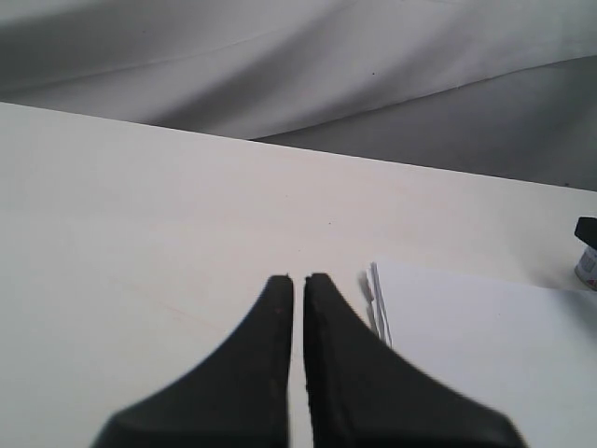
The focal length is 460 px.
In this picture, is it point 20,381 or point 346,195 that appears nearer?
point 20,381

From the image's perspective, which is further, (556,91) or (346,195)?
(556,91)

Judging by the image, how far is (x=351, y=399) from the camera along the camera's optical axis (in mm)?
62

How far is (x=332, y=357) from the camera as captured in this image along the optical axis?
0.08 m

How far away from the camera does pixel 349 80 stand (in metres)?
0.95

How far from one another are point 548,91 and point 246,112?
65.2 centimetres

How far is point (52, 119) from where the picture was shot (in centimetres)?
65.8

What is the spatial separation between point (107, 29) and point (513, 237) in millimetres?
772

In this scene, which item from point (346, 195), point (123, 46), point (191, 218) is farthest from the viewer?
point (123, 46)

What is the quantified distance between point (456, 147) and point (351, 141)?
9.74 inches

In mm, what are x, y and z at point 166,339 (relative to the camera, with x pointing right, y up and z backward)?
(-99, -103, -352)

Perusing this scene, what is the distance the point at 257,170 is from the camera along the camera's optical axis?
2.060 ft

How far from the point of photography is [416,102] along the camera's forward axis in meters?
0.99

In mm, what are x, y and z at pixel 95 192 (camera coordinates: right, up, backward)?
(-224, 12, -515)

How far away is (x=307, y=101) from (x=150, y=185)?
49.9 cm

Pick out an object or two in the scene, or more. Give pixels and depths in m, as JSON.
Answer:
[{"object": "paper", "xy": [485, 355], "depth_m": 0.386}]

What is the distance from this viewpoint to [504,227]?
1.965 feet

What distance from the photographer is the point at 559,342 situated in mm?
413
